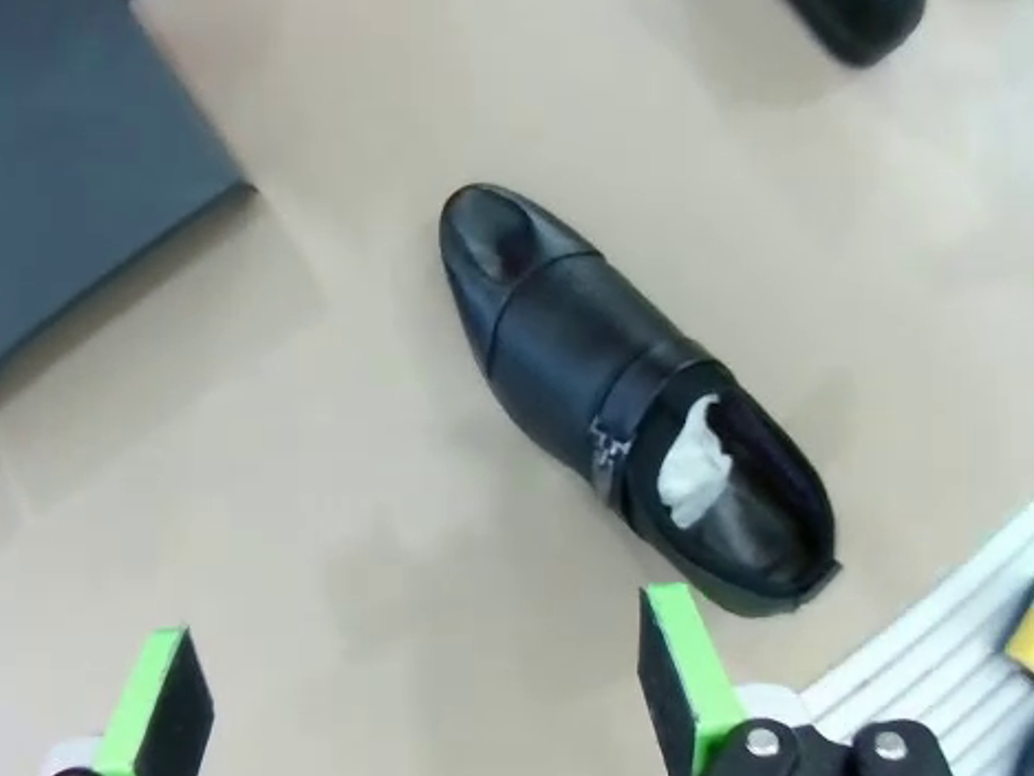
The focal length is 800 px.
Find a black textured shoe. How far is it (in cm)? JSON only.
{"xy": [627, 400], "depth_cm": 34.8}
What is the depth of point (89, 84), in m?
0.391
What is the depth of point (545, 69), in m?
0.454
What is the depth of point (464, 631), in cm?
42.3
